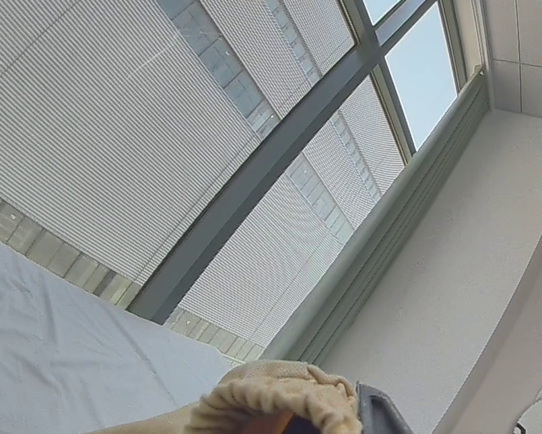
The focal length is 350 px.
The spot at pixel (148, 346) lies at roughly 106cm from the camera.
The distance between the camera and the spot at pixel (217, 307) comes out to 160cm.
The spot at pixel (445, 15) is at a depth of 198cm.
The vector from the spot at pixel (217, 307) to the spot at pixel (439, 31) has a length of 224cm.
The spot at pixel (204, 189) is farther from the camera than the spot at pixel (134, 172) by 21cm.
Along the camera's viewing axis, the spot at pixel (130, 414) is 66cm out.
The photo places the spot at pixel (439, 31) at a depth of 204cm.
